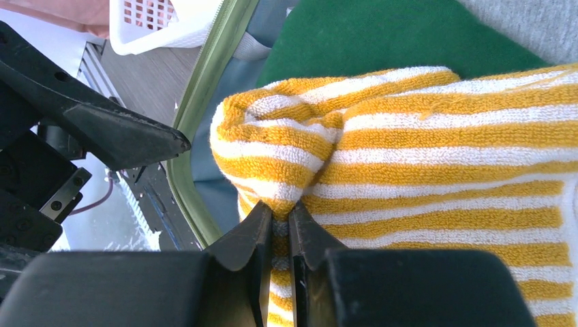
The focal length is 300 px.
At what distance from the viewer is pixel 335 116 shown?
14.2 cm

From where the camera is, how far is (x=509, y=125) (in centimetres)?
11.3

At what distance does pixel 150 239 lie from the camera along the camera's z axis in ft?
1.707

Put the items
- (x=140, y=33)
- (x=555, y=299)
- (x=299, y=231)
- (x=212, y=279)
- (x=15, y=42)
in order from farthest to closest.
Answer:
(x=140, y=33) > (x=15, y=42) > (x=555, y=299) > (x=299, y=231) > (x=212, y=279)

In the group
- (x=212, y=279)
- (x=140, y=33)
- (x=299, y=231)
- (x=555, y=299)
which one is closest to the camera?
(x=212, y=279)

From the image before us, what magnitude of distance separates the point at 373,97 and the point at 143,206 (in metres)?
0.509

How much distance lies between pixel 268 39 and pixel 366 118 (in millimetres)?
147

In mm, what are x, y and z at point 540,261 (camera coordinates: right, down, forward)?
(106, 40, 122)

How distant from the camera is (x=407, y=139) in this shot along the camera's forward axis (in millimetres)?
124

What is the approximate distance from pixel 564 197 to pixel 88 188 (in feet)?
2.677

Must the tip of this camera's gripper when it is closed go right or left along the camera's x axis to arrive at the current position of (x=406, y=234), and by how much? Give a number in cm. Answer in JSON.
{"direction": "right", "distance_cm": 5.8}

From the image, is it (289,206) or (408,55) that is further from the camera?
(408,55)

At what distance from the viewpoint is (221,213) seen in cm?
26.9

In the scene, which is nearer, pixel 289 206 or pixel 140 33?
pixel 289 206

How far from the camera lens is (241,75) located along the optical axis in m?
0.260

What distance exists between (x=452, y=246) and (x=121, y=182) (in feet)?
2.009

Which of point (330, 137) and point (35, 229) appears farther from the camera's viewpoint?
point (35, 229)

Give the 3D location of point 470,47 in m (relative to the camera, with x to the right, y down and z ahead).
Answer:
(0.106, -0.068, 0.166)

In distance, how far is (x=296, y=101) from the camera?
14.8 centimetres

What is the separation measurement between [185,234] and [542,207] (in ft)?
1.445

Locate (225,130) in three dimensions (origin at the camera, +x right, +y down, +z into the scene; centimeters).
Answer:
(-2.8, -1.7, 13.9)

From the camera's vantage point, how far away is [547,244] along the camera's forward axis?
121 mm

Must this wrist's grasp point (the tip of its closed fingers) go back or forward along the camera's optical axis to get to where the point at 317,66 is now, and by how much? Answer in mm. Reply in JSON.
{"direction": "forward", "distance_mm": 55}

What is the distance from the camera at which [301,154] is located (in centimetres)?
12.6

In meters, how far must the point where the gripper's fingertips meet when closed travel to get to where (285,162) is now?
0.033

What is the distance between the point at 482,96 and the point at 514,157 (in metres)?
0.028

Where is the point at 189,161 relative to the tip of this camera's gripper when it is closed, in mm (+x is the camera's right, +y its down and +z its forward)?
(-89, -24, 133)
